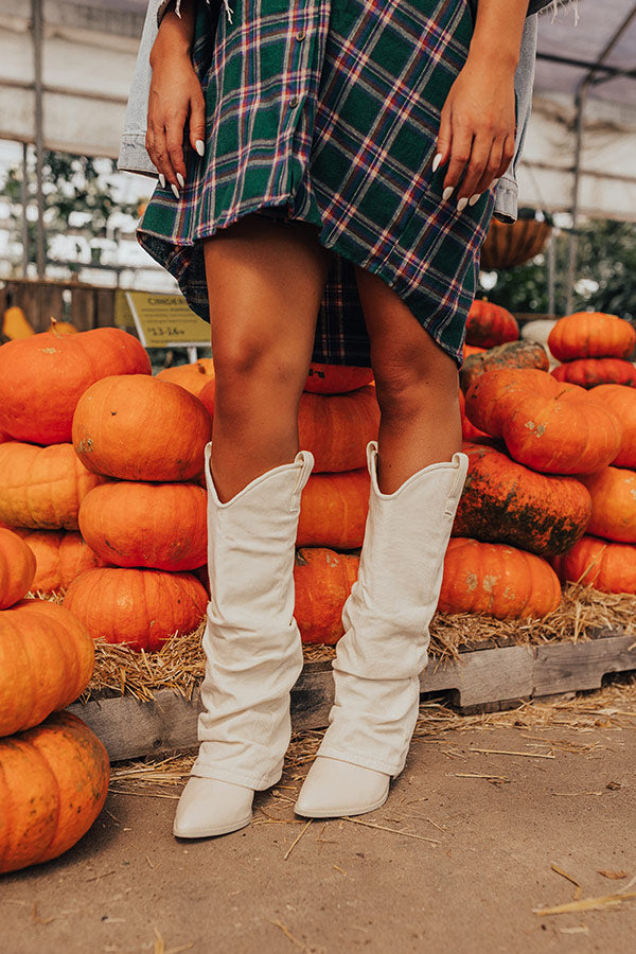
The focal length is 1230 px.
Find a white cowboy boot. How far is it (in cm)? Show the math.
Location: (247, 648)
Edge pixels: (222, 832), (272, 470)
Span in pixels = √((272 - 222)² + (832 - 470)²) = 365 px
Actual span ≈ 38.2 cm
Depth = focal length · actual span / span in pixels = 1230 · 38.2 / 365 = 128.7 cm
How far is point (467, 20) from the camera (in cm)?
127.8
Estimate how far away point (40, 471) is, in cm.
162.9
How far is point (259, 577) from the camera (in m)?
1.275
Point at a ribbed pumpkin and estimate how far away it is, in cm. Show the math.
Location: (137, 604)
Edge pixels: (64, 602), (206, 606)
Span in pixels = √((206 - 64)² + (606 - 602)²) = 142 px
Actual span ≈ 17.7 cm
Depth = focal length · actual span / span in pixels = 1230 · 17.7 / 142 = 153.3 cm
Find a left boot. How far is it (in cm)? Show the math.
Location: (385, 641)
Edge pixels: (340, 813), (429, 466)
Span in pixels = √((429 - 340)² + (813 - 466)²) = 358 px
Actual span ≈ 39.3 cm
Depth = focal length · actual span / span in pixels = 1230 · 39.3 / 358 = 135.0 cm
